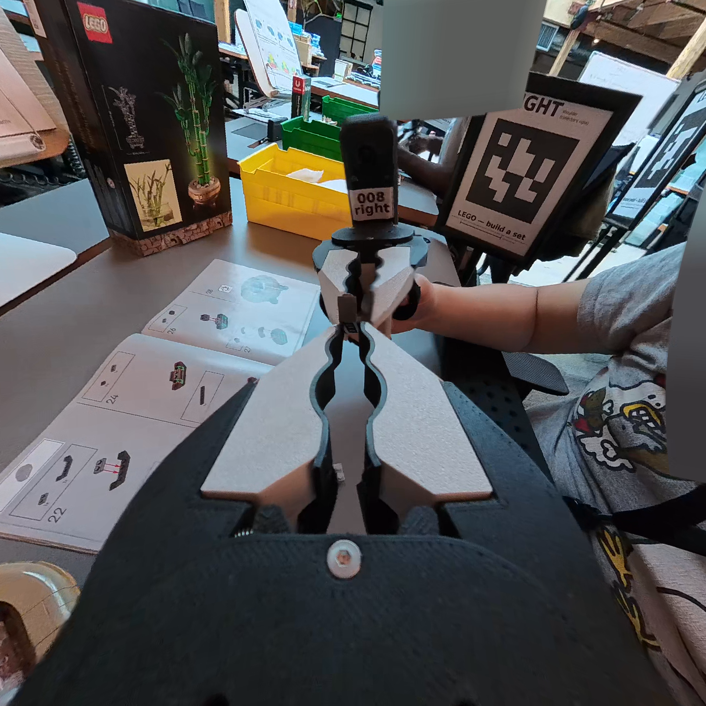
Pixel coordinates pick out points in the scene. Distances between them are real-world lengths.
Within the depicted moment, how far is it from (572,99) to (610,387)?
52.1 cm

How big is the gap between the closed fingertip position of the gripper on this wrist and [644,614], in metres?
0.317

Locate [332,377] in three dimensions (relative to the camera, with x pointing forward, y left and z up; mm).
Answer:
(105, 7, -9)

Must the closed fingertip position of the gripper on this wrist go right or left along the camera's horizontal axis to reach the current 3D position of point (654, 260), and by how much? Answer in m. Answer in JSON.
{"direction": "right", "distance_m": 0.322}

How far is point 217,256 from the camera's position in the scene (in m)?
0.482

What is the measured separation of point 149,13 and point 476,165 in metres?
0.576

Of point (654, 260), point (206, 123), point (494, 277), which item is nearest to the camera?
point (654, 260)

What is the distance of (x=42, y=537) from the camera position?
199 mm

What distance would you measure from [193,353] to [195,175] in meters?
0.309

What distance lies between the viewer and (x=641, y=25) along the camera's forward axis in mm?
4781

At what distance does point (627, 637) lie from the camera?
0.045 metres

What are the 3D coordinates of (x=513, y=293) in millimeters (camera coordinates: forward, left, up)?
(413, -223, 82)

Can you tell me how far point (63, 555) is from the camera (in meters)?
0.195

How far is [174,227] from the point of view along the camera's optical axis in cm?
45.9

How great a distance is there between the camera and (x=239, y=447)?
0.074m

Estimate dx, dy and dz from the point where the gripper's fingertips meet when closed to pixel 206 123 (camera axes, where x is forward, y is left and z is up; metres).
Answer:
(0.284, 0.215, 0.324)

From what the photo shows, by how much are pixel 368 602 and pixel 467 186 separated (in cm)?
78.4

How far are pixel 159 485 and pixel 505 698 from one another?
0.070 m

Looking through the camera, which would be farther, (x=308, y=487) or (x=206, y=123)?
(x=206, y=123)

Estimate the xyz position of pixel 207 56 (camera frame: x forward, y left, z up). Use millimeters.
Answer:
(398, 196, 397)

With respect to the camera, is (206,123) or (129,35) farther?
(206,123)

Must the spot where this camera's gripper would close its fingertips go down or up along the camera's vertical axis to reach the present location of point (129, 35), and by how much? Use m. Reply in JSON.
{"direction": "up", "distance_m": 0.325}

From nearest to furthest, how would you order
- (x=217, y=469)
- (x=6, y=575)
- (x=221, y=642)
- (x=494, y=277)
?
(x=221, y=642) < (x=217, y=469) < (x=6, y=575) < (x=494, y=277)

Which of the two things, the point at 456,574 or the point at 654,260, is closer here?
the point at 456,574

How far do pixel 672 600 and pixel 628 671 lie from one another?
287mm

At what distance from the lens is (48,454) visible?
9.20 inches

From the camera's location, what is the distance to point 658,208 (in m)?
4.134
